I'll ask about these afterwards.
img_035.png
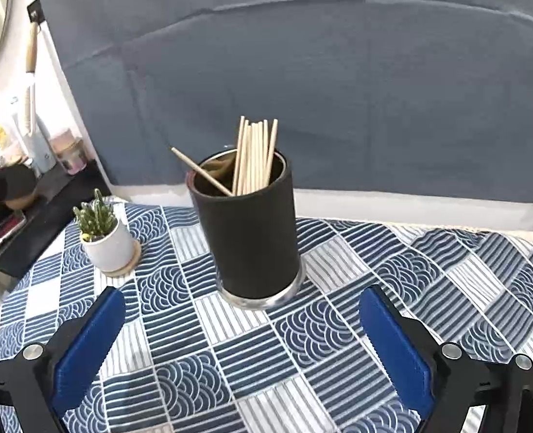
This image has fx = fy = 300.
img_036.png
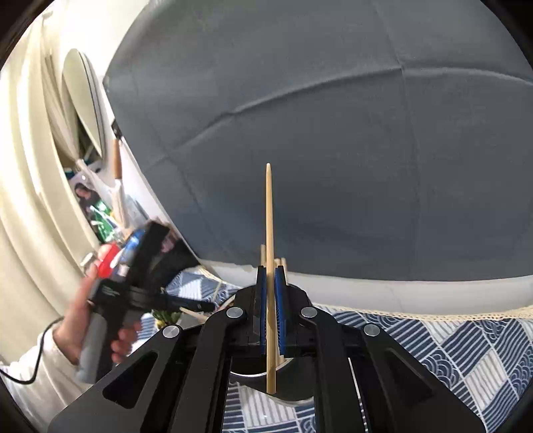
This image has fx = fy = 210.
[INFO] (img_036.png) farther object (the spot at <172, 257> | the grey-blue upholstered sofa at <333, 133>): the spot at <172, 257>
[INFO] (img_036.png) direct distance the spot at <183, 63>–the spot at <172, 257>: 52.1 centimeters
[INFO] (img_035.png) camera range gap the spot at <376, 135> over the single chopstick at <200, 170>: 10.3 centimeters
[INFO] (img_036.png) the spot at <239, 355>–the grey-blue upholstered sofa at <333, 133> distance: 21.7 centimeters
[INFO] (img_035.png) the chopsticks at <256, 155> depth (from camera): 32.9 centimeters
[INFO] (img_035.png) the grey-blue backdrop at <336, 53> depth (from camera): 35.2 centimeters
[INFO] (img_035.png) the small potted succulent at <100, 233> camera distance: 39.4 centimeters
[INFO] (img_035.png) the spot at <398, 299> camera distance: 33.5 centimeters
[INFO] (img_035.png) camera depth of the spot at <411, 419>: 22.1 centimeters
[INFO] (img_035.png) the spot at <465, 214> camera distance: 44.7 centimeters
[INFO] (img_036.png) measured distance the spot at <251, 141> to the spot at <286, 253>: 21.2 centimeters
